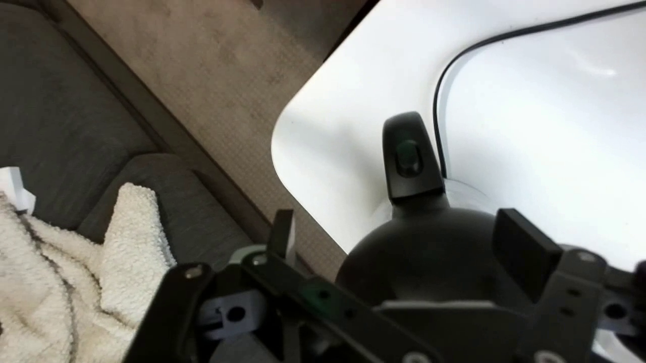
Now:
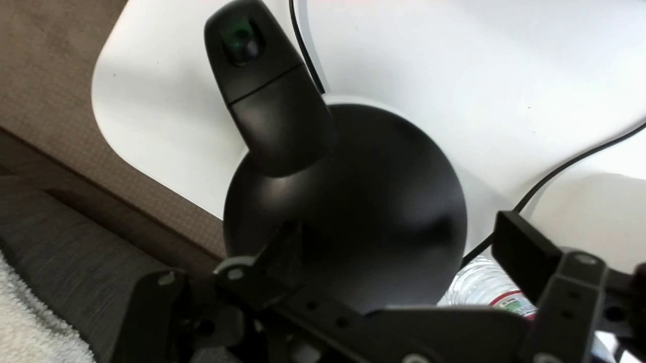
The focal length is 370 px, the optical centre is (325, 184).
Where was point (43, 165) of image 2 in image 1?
[192, 149]
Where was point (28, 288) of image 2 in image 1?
[168, 245]
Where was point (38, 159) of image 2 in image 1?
[190, 143]
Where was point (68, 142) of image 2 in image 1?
[213, 134]
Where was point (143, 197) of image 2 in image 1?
[257, 192]
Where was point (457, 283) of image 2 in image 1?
hidden
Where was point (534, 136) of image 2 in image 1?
[626, 249]
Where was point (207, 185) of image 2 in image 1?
[335, 216]
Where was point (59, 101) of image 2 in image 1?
[215, 100]
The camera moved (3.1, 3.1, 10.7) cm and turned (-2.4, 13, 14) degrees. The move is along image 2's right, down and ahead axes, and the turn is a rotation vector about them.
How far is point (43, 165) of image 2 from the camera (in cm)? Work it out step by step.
Same point in image 1: (192, 149)
Lens distortion: small
Without the rotation = (192, 149) rotated by (2.4, -13, -14) degrees = (80, 177)
Disparity in x = 80 − 43 = 37 px
Pixels from centre = 80 − 325 = -245 px
Depth = (focal length × move right − pixels from centre × move ahead) ÷ disparity = (370 × 3.1 − (-245) × 10.7) ÷ 37 = (1147 − (-2621.5)) ÷ 37 = 3768.5 ÷ 37 = 101.9 cm
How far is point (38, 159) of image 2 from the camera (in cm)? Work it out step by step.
Same point in image 1: (190, 143)
Lens distortion: small
Without the rotation = (190, 143) rotated by (2.4, -13, -14) degrees = (75, 171)
Disparity in x = 75 − 38 = 37 px
Pixels from centre = 75 − 325 = -250 px
Depth = (focal length × move right − pixels from centre × move ahead) ÷ disparity = (370 × 3.1 − (-250) × 10.7) ÷ 37 = (1147 − (-2675)) ÷ 37 = 3822 ÷ 37 = 103.3 cm
